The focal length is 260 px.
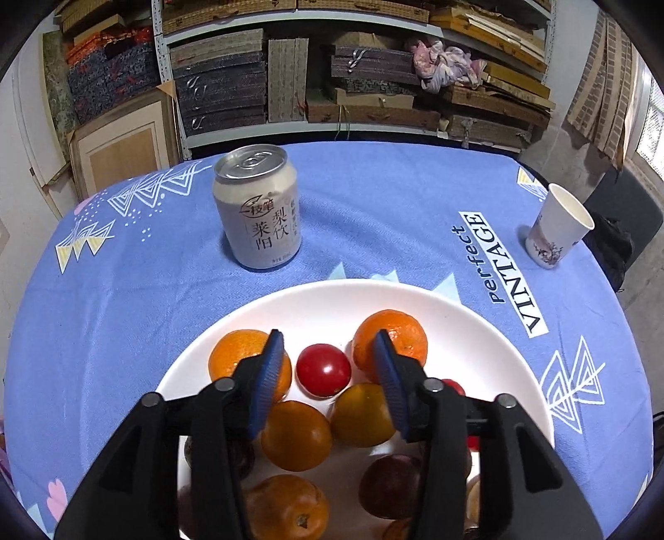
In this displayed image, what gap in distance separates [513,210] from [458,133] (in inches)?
37.70

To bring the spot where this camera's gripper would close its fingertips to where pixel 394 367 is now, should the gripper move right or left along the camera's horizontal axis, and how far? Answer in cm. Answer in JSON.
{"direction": "right", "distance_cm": 2.5}

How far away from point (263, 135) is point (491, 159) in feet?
3.136

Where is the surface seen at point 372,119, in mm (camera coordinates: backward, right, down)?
(-980, 197, -688)

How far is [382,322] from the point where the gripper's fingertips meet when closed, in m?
0.032

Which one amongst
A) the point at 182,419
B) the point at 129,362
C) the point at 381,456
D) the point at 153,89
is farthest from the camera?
the point at 153,89

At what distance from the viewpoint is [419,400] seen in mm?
72

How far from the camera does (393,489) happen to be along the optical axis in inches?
3.36

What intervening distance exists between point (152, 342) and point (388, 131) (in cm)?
119.8

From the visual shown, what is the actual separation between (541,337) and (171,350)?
326 mm

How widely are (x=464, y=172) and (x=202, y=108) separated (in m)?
1.070

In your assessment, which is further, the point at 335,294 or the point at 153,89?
the point at 153,89

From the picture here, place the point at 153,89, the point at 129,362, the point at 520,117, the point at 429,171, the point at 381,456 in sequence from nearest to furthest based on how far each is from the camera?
the point at 381,456 < the point at 129,362 < the point at 429,171 < the point at 153,89 < the point at 520,117

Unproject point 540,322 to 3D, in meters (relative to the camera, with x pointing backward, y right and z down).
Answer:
(-0.185, 0.210, 0.049)

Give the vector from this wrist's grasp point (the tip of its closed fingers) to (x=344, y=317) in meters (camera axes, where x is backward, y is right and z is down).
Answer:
(-0.037, 0.011, -0.006)

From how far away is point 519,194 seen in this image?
317 millimetres

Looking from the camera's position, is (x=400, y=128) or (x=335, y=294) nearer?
(x=335, y=294)

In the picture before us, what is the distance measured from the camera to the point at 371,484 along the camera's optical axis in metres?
0.092

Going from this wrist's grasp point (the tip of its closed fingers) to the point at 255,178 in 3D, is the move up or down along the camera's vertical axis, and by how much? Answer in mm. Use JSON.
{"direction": "up", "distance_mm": 97}

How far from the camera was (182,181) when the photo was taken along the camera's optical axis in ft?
0.953

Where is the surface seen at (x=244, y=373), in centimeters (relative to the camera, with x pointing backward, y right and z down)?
(-8.6, -3.1, 3.7)

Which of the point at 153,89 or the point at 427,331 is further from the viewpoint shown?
the point at 153,89

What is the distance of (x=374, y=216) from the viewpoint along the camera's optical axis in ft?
0.842

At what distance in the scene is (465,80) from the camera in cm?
75.3

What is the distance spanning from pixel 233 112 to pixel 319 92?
415 mm

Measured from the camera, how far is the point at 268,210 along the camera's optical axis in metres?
0.169

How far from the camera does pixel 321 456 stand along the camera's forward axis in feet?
0.340
